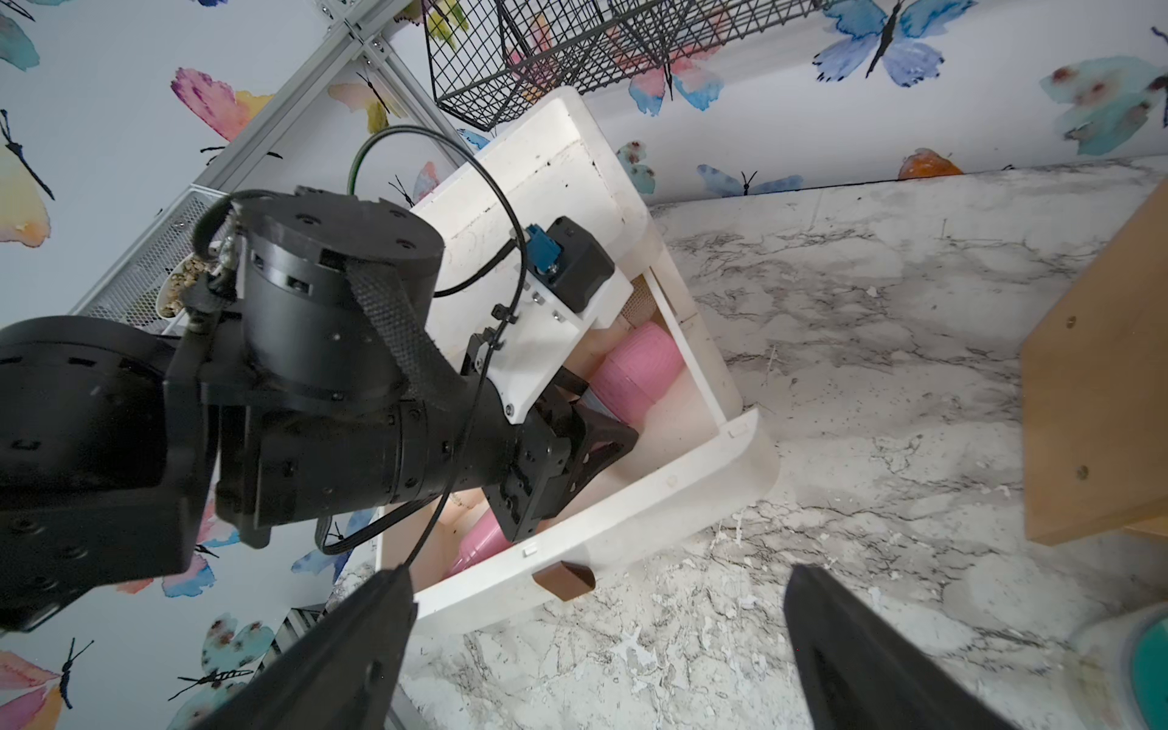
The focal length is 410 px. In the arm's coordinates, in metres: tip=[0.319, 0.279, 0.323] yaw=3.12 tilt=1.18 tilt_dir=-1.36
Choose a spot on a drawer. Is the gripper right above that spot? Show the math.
Drawer: at (699, 467)
Spot straight below the gripper: (787, 667)
Offset right in the picture ≈ 0.007 m, ignoring height (the point only appears left of the landing spot because of the viewpoint)
Offset up in the picture ≈ 0.068 m
Picture right, in the arm's axes = (cos(yaw), sin(yaw)) = (cos(3.12), sin(3.12)) = (-1.000, 0.022)
Picture up, in the arm's axes = (-sin(yaw), cos(yaw)) = (-0.022, -1.000)
Move = offset right × picture right + offset up × picture up = 0.007 × (-1.000, 0.022) + 0.068 × (-0.022, -1.000) = (-0.008, -0.068) m
New position = tip + move = (0.319, 0.279) + (-0.008, -0.068) = (0.311, 0.211) m
Length of the move = √((-0.008)² + (-0.068)²) = 0.068 m
Lined up (within 0.02 m)? 0.068 ≥ 0.02, so no
